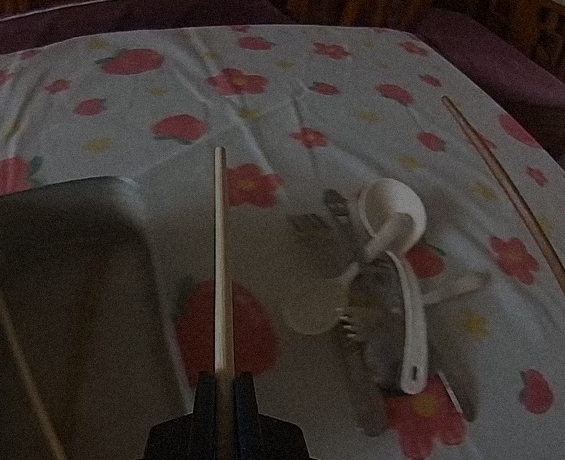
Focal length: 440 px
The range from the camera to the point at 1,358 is 22.0 cm.
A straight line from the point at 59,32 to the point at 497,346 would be 96.8 cm long.
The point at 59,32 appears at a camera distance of 80.7 cm.
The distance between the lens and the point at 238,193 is 35.3 cm.
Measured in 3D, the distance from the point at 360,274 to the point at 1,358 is 24.3 cm.
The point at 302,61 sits 54.8 cm from the camera.
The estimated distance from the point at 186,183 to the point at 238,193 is 4.3 cm.
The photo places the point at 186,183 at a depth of 35.1 cm.
